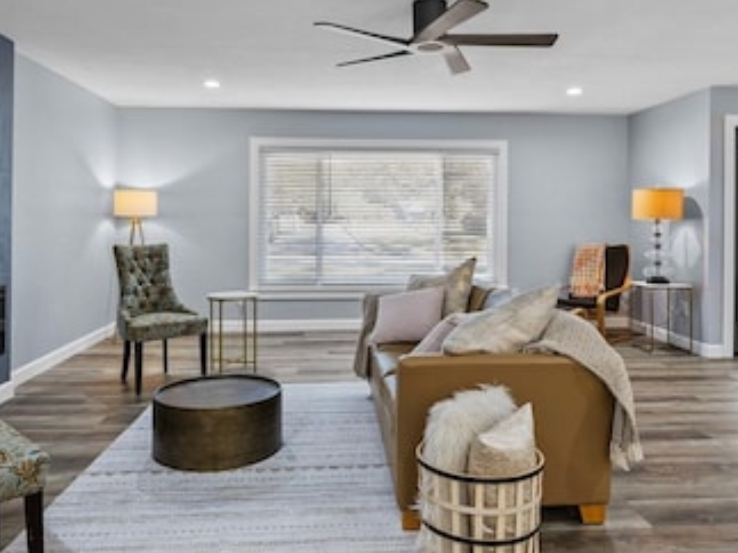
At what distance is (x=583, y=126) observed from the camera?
768cm

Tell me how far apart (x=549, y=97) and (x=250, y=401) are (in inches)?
182

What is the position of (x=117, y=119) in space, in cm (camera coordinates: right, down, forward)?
(-275, -173, 728)

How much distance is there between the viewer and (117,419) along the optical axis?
4.31m

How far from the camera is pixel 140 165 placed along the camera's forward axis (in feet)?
24.2

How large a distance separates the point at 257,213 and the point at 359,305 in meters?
1.55

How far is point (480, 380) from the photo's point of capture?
2.66 meters

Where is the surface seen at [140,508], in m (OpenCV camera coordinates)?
(-0.99, 0.99, 3.01)

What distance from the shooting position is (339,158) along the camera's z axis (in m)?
7.54

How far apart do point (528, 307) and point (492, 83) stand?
3.54 m

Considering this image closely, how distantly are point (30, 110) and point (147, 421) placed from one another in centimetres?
267

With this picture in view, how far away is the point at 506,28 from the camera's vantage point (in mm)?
4078

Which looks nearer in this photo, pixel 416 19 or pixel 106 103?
pixel 416 19

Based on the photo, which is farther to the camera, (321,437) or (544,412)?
(321,437)

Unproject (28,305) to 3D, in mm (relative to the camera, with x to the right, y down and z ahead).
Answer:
(-2631, 205, 5277)

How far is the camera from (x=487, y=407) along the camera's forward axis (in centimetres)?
244

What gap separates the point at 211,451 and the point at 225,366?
254 cm

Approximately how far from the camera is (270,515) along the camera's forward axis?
9.66 ft

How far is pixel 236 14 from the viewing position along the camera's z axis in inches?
154

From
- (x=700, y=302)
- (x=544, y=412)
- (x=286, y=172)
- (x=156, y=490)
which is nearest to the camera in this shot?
(x=544, y=412)

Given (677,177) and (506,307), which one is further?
(677,177)

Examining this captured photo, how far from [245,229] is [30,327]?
8.88 ft

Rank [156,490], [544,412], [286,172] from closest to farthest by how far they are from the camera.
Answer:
[544,412], [156,490], [286,172]
